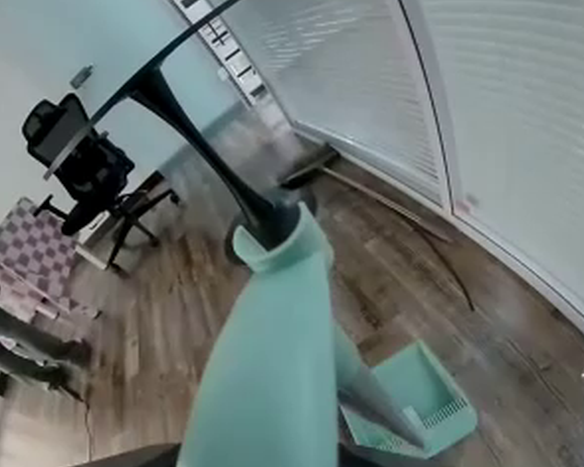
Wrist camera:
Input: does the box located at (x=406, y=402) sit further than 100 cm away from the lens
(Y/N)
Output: N.
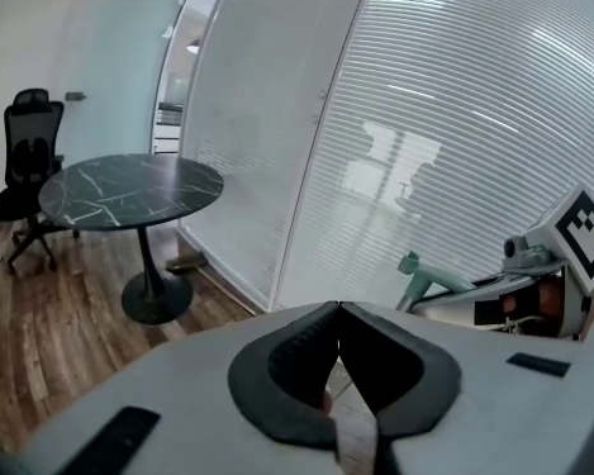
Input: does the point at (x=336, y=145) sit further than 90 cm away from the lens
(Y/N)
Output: N.
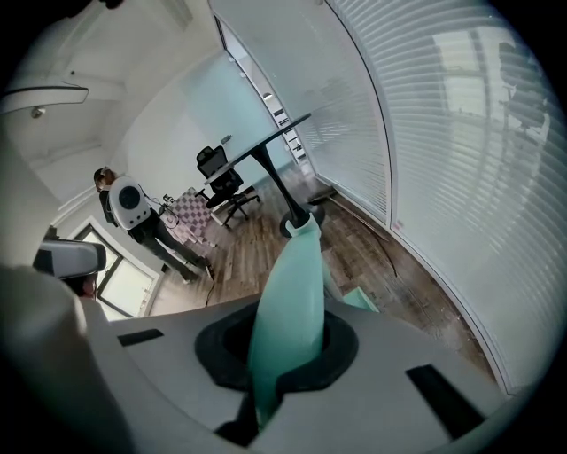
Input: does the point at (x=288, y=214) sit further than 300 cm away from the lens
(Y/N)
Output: N.
